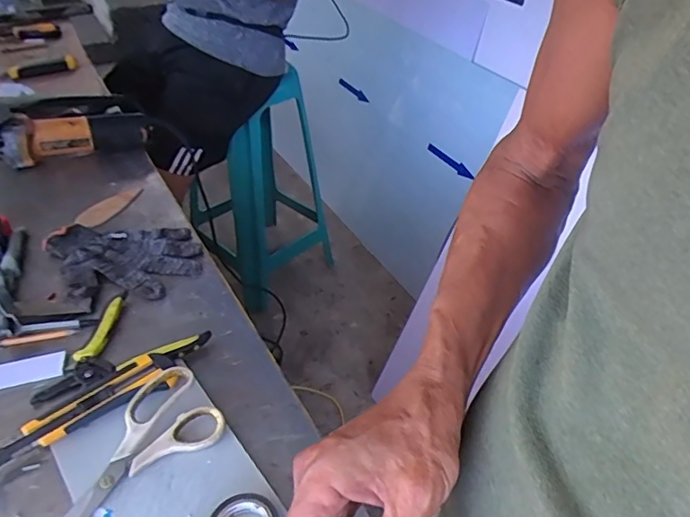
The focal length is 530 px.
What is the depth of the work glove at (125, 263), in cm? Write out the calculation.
Endpoints: (45, 249), (204, 253)
Real span ≈ 20.9 cm
Apparent span = √((204 - 45)² + (253 - 249)²) = 159 px
Distance = focal length × real span / apparent span = 530 × 20.9 / 159 = 69.7 cm
